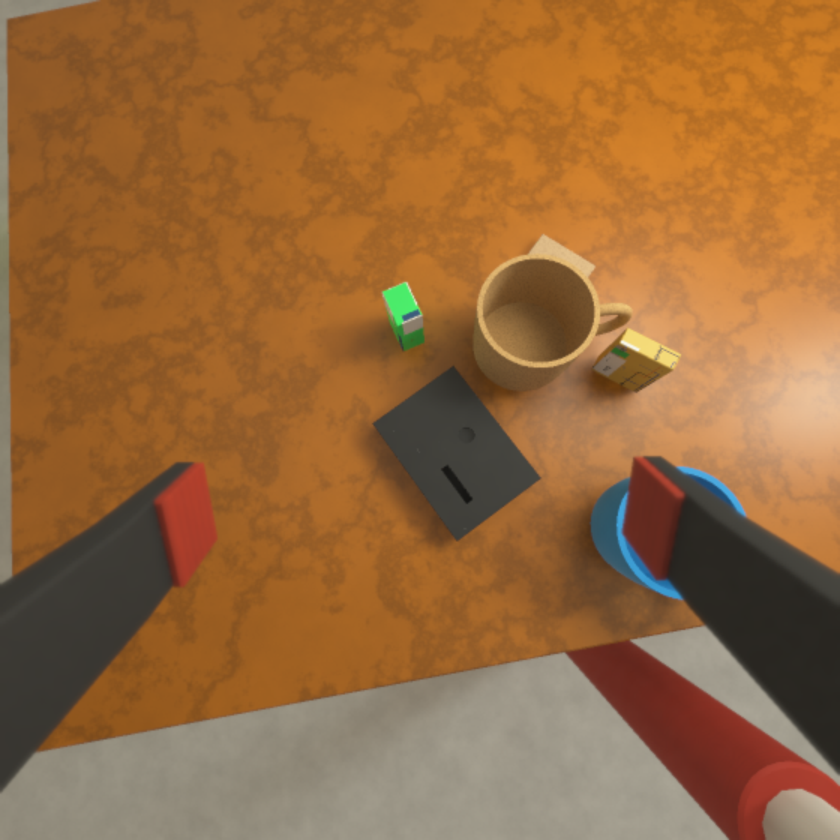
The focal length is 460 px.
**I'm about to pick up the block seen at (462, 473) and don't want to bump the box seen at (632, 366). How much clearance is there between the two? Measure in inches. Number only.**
4.2

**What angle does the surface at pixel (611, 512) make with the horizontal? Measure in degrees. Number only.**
89

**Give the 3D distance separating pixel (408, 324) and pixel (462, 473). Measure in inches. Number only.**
5.4

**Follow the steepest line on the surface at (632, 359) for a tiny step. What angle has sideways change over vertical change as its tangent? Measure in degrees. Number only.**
1

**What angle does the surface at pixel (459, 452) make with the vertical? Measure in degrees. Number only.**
90

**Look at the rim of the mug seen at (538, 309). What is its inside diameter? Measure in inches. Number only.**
3.5

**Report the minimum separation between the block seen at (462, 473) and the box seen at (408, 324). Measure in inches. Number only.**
1.6

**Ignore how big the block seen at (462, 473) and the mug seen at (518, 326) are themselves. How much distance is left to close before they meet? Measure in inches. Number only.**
0.9

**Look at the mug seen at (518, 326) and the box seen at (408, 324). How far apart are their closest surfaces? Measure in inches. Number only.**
1.8

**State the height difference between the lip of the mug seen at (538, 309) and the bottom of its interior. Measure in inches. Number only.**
3.0

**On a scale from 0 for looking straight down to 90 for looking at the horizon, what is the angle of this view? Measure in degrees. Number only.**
11

